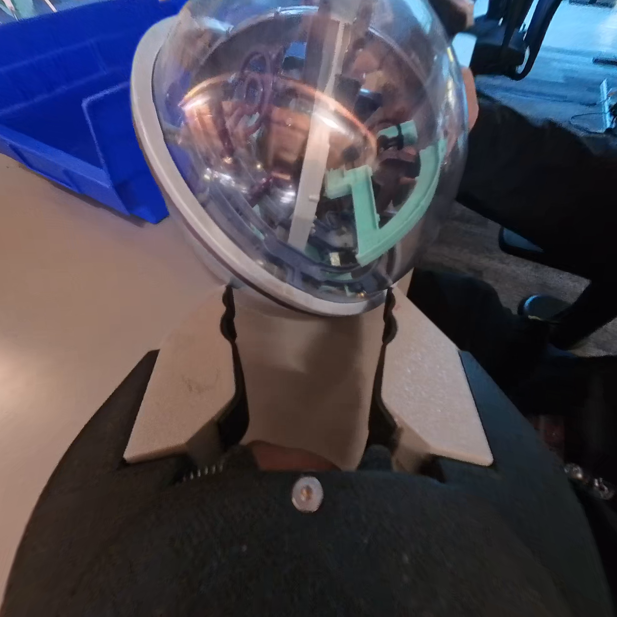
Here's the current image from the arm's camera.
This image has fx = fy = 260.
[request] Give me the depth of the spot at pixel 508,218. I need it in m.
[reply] 0.284 meters
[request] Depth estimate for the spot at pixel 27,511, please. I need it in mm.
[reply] 139 millimeters
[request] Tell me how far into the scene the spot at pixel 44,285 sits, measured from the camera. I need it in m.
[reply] 0.218 meters
